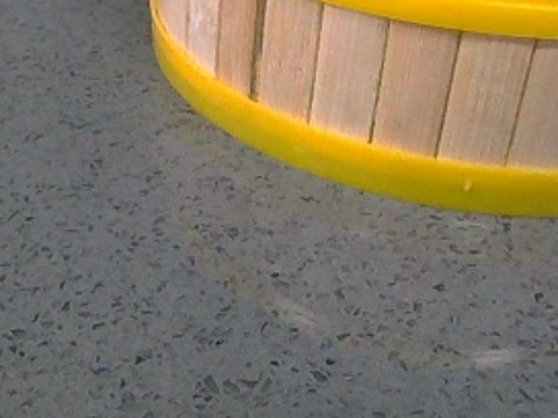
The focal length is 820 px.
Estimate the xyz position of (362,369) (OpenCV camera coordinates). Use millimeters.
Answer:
(18, 34, 181)

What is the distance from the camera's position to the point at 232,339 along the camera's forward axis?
185 millimetres

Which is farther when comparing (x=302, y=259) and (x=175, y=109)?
(x=175, y=109)

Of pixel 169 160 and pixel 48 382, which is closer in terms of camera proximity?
pixel 48 382

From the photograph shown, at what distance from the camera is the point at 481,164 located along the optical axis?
0.221 meters

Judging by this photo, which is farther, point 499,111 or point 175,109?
point 175,109

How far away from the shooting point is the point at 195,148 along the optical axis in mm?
245

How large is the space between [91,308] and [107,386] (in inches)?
0.91

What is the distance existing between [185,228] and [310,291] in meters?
0.038

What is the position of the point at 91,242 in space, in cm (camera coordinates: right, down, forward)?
(-4.8, 0.8, 20.7)

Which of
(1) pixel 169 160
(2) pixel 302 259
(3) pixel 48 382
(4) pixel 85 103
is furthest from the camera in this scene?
(4) pixel 85 103

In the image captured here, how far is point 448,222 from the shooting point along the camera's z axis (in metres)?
0.225

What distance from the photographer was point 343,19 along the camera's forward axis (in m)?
0.208

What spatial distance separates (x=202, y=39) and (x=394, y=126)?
0.066m

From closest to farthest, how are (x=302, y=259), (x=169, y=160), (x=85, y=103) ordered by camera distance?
1. (x=302, y=259)
2. (x=169, y=160)
3. (x=85, y=103)

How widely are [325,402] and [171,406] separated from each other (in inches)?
1.25

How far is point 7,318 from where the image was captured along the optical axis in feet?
0.603

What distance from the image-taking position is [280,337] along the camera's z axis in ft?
0.614

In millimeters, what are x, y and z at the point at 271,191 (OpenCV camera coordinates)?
(-2, -5, 231)

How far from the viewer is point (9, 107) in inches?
10.09

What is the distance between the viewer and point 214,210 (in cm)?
22.3

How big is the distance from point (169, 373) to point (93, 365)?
1.6 cm

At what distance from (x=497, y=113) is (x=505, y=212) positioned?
30 mm
